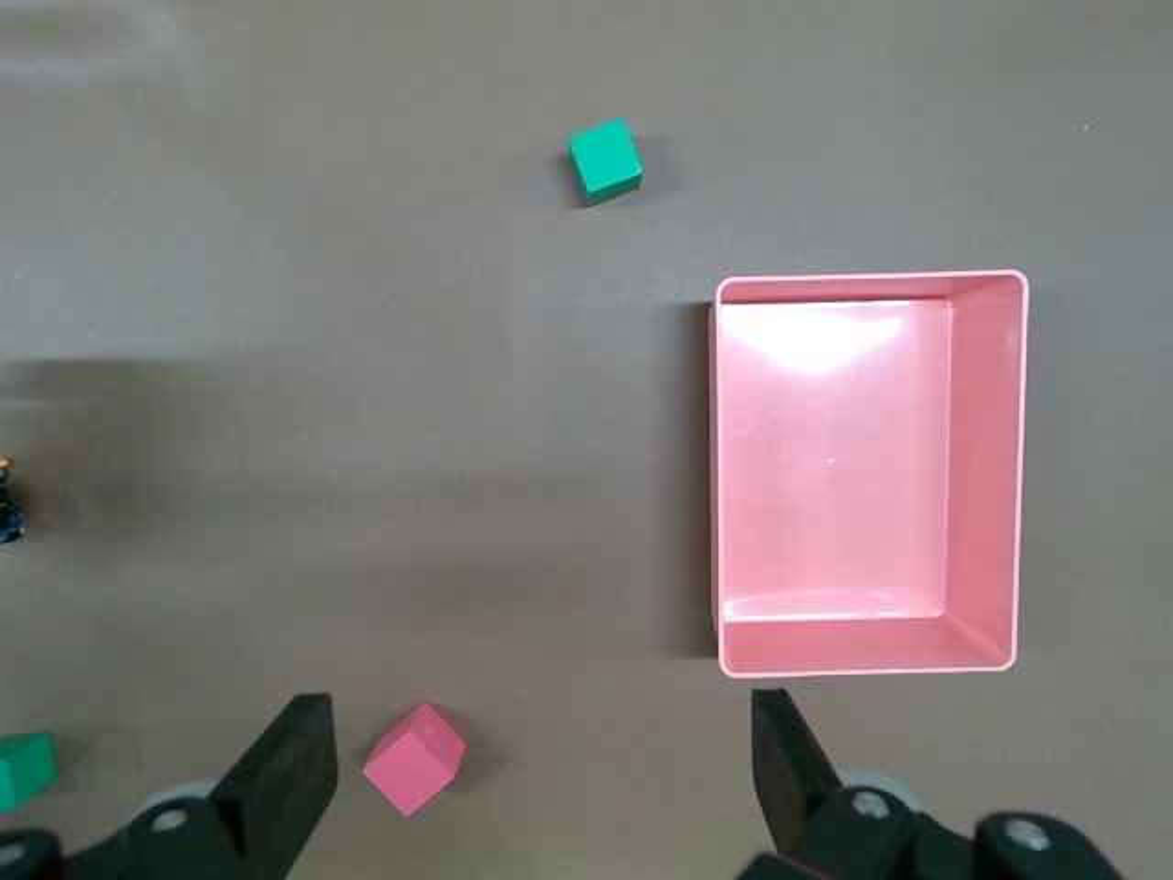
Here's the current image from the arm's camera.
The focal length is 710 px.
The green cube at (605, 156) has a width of 5.0 centimeters.
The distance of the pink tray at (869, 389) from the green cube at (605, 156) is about 31.4 centimeters.
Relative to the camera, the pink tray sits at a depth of 65.0 centimeters.
